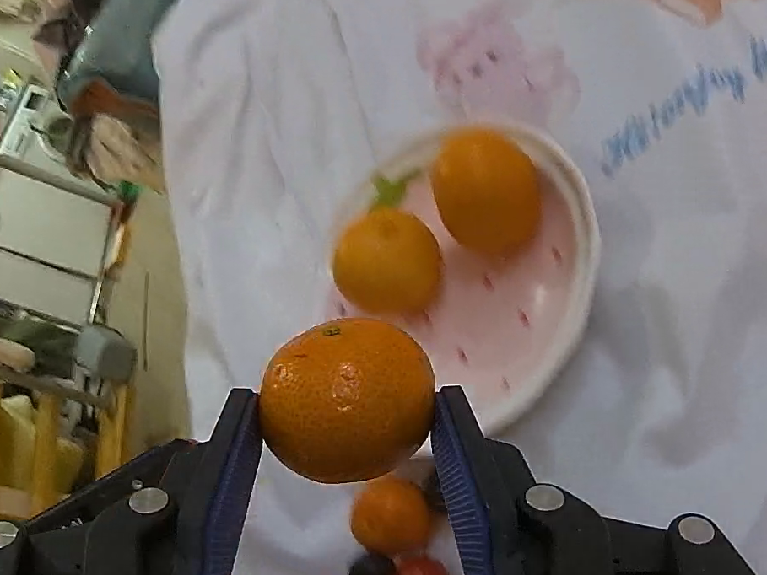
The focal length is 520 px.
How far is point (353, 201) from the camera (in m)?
0.351
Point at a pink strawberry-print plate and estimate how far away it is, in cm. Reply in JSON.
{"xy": [500, 327], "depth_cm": 26.3}
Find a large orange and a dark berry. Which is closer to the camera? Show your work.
Large orange: pixel (346, 395), depth ≈ 11.5 cm
Dark berry: pixel (374, 571), depth ≈ 22.0 cm
Comparison: 11.5 < 22.0
Closer to the camera: large orange
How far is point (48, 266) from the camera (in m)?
2.298
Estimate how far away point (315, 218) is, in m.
0.392
